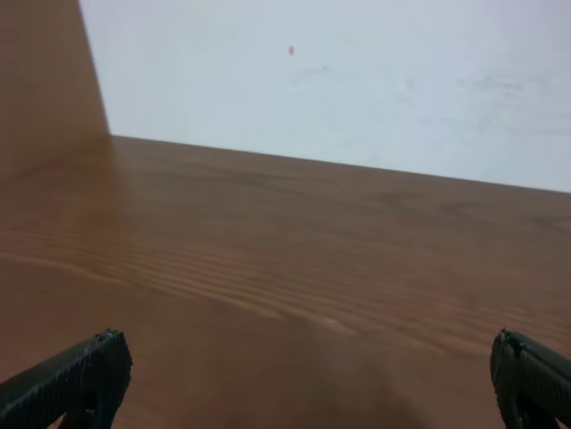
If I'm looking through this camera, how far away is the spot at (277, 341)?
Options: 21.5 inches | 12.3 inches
12.3 inches
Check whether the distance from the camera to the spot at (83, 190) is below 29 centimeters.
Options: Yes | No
No
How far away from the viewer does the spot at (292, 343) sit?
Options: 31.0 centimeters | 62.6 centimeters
31.0 centimeters
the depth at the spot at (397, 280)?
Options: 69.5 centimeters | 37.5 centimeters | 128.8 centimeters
37.5 centimeters
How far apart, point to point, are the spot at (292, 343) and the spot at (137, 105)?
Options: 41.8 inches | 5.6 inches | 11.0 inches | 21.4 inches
21.4 inches
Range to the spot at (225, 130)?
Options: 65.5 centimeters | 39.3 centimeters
65.5 centimeters
